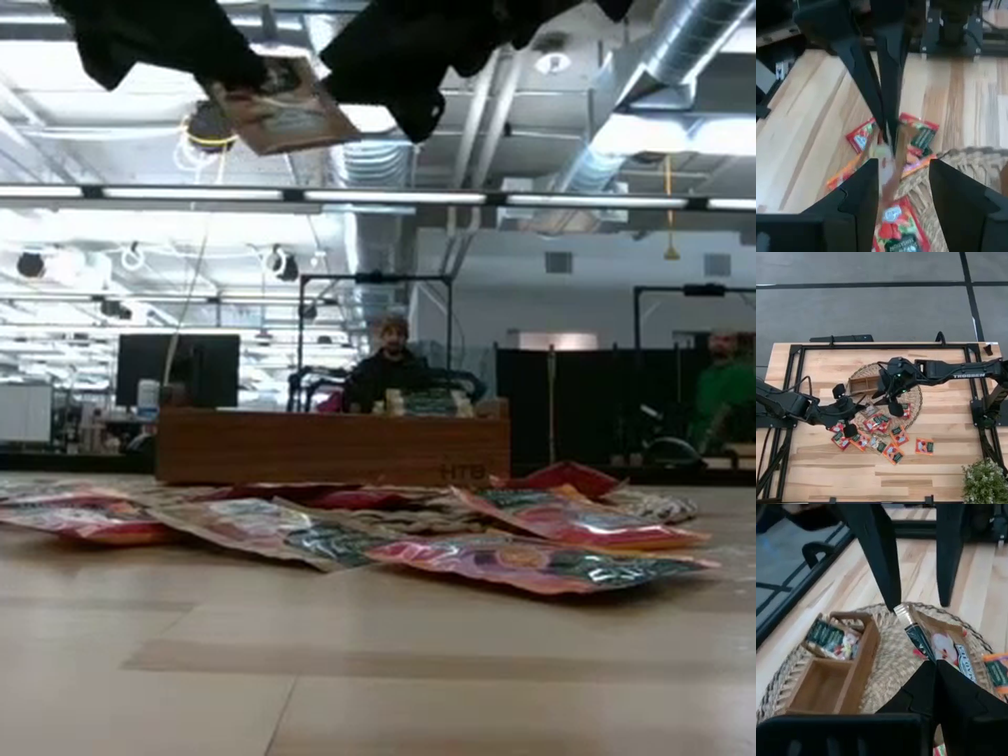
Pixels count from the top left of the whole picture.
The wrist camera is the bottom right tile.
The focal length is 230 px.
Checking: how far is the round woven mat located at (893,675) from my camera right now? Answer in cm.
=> 35.4 centimeters
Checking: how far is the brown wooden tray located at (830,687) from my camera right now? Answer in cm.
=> 35.7 centimeters
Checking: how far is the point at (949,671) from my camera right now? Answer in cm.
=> 8.7 centimeters
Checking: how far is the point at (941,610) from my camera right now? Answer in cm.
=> 41.8 centimeters
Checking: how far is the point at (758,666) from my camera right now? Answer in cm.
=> 44.4 centimeters
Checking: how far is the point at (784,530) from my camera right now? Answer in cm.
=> 304.6 centimeters
